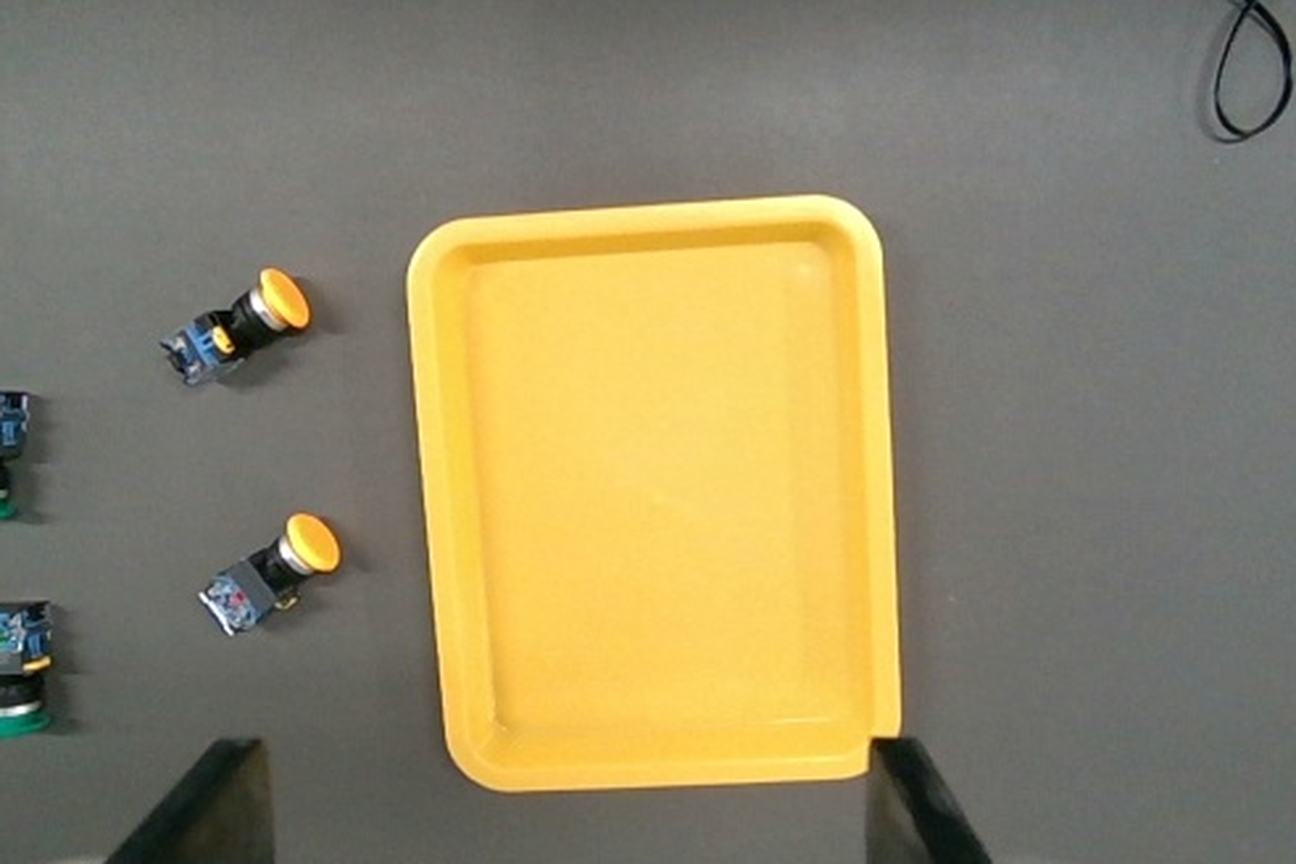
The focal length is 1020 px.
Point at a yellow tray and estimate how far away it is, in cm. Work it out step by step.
Position in the image: (651, 385)
Endpoints: (642, 210), (669, 783)
Apparent size = sqrt((669 - 642)**2 + (783 - 210)**2) = 574 px
Physical size ~ 32.8 cm
Depth = focal length * physical size / apparent size = 1020 * 32.8 / 574 = 58.3 cm
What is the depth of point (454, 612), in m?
0.592
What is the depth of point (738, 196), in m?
0.587
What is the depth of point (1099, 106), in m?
0.571
